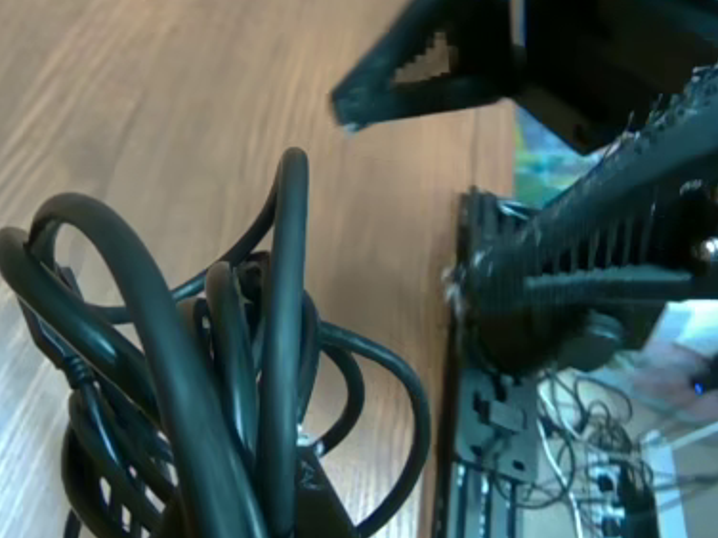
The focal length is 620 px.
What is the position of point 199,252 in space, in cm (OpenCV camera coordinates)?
(-11.6, -1.2, 43.8)

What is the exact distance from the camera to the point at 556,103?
23.8 centimetres

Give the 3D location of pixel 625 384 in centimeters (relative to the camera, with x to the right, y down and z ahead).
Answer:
(66.3, 29.1, 168.1)

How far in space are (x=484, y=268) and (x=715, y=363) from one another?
1514mm

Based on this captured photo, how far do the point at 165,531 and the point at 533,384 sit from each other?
45.1cm

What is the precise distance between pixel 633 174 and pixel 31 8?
18.82 inches

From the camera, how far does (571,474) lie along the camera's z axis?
1.552m

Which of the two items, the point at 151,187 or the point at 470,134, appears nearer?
the point at 151,187

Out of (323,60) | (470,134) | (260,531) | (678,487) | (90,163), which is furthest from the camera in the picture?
(678,487)

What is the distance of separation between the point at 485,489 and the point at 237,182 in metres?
0.288

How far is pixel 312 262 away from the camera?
481 millimetres

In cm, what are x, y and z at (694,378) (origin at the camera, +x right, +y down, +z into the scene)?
(74.7, 24.7, 152.2)

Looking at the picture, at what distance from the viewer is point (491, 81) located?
0.257 metres

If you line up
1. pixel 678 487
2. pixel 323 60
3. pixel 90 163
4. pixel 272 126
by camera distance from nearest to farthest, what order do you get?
pixel 90 163, pixel 272 126, pixel 323 60, pixel 678 487

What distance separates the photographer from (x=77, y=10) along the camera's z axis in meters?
0.475

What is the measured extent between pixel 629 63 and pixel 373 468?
0.317 meters

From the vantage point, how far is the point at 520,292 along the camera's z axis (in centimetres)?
17.2

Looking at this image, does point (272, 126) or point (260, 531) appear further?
point (272, 126)

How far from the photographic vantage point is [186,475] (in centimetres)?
6.8

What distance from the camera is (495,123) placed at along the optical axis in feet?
2.164

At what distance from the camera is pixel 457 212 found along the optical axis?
57.8 cm

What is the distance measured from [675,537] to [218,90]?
1564 millimetres

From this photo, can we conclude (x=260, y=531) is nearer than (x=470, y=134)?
Yes
